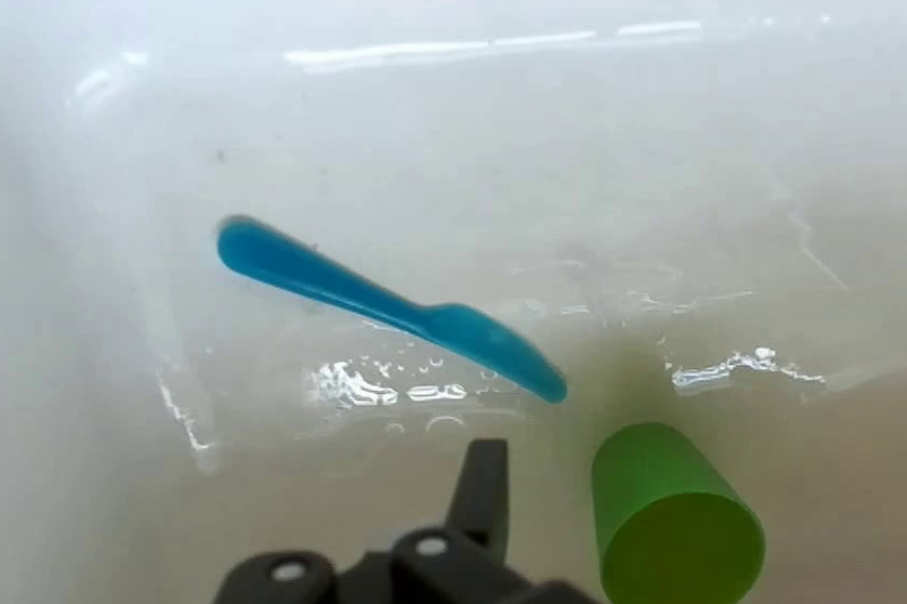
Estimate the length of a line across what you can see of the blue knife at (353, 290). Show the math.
Physical size ≈ 17.0 cm
Endpoints: (217, 234), (562, 376)
Size in pixels = √((562 - 217)² + (376 - 234)²) = 373 px
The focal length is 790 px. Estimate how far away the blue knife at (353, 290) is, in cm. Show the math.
Distance = focal length · physical size / size in pixels = 790 · 17.0 / 373 = 36.0 cm
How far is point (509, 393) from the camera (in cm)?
40.1
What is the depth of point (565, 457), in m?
0.421
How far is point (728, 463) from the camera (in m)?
0.436
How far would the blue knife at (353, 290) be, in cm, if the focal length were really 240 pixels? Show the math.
Distance = focal length · physical size / size in pixels = 240 · 17.0 / 373 = 10.9 cm
